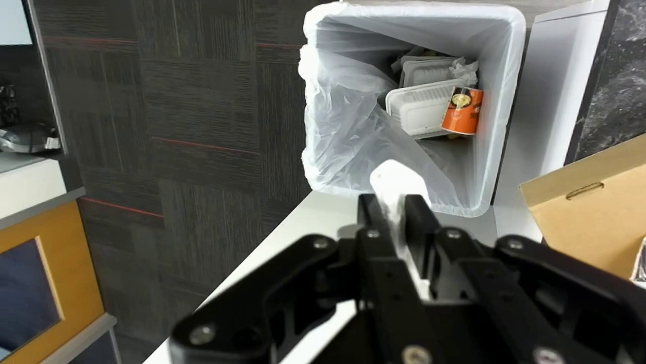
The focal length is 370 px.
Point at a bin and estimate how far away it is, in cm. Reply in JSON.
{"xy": [514, 75], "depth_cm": 61.7}
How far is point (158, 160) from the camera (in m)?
2.021
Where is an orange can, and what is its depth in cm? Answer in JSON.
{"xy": [461, 111], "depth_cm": 94.5}
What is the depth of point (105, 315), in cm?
278.6
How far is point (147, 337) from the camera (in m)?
2.714
